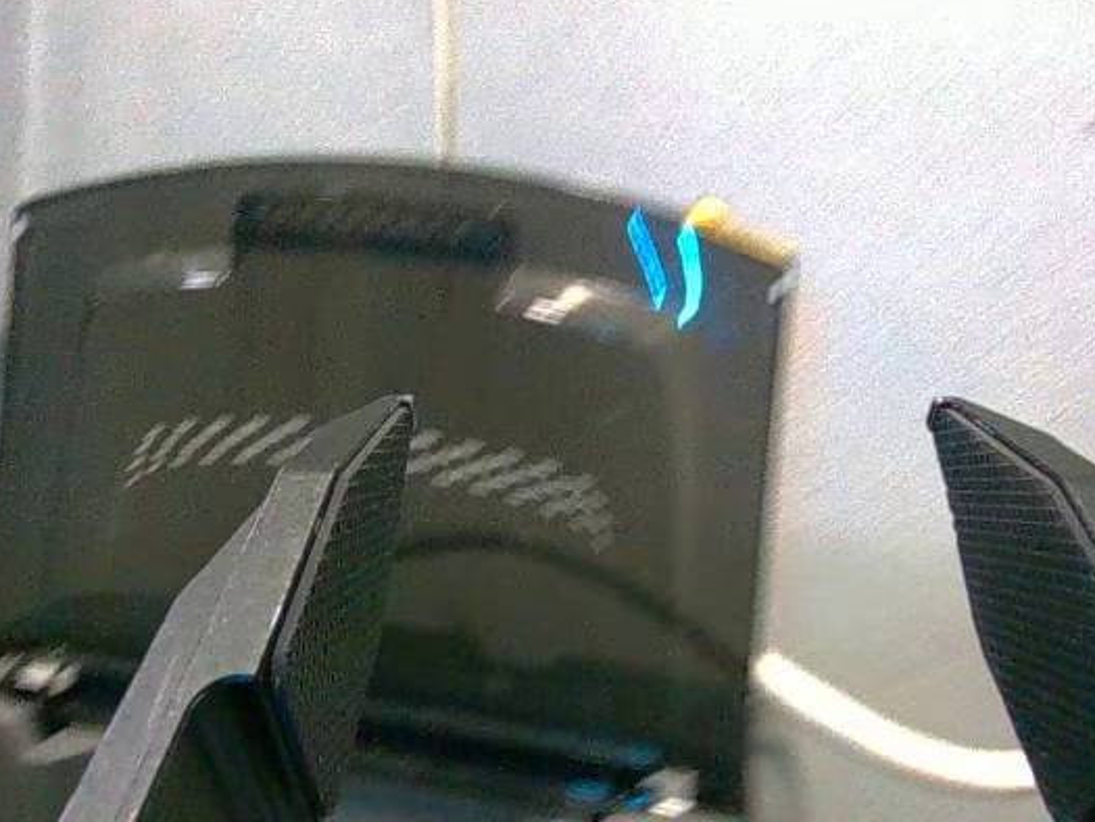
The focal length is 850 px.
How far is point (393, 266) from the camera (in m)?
0.420
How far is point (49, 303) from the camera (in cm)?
44.8
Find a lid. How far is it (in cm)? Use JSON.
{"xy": [541, 384], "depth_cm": 41.3}
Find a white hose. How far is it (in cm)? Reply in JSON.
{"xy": [856, 741], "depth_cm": 36.9}
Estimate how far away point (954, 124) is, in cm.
53.4
